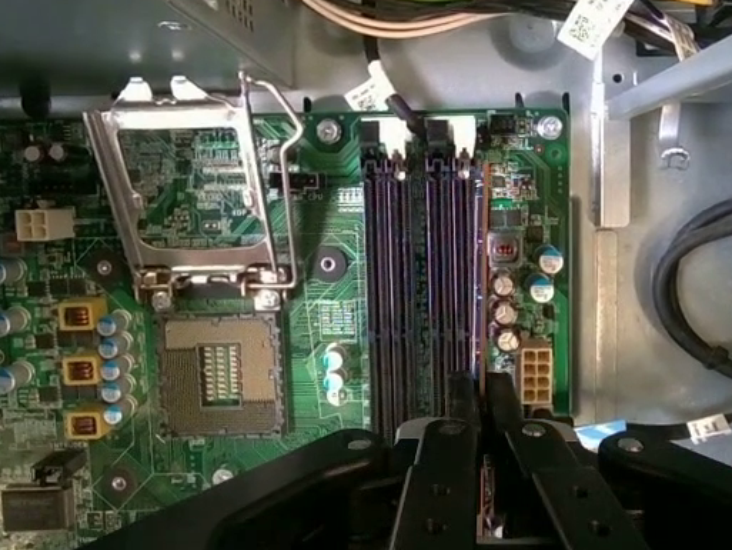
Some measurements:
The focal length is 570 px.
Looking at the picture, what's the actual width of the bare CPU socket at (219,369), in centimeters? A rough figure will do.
4cm

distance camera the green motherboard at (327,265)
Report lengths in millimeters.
186mm

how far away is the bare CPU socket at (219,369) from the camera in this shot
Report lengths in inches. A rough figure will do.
7in

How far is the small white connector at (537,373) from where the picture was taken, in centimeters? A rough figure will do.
18cm

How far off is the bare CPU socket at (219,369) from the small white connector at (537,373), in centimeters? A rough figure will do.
11cm

